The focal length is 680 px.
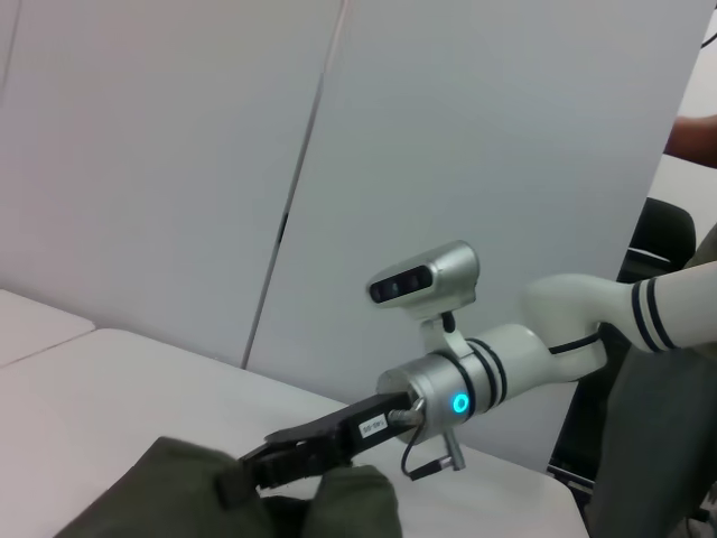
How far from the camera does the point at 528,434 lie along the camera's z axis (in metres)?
0.803

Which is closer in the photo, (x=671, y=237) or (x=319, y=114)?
(x=319, y=114)

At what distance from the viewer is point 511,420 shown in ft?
2.633

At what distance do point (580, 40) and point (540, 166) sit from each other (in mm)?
135

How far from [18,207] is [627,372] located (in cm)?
95.0

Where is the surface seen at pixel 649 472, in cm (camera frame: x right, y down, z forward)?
(47.2, 31.6, 109.2)

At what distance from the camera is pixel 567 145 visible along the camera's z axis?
74.9cm

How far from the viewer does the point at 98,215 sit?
0.833m

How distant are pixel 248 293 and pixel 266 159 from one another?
0.160 metres

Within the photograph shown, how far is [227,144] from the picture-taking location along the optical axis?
79.5cm

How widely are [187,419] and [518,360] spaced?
0.314 m

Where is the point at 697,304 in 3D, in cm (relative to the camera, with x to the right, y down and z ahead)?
(25.3, 2.3, 50.4)

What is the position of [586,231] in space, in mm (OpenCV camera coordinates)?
(262, -46, 764)

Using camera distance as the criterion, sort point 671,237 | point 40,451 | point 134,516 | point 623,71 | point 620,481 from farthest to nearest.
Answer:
1. point 671,237
2. point 620,481
3. point 623,71
4. point 40,451
5. point 134,516

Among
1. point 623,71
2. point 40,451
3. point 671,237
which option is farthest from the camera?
point 671,237

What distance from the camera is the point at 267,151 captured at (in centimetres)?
79.0

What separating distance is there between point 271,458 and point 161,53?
52.2cm

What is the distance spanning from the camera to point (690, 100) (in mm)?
2053

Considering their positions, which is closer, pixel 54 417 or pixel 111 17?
pixel 54 417

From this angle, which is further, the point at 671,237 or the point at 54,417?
the point at 671,237

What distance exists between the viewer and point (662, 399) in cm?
107.5

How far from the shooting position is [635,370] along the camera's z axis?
1.122 m

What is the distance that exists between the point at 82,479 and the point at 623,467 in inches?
35.85
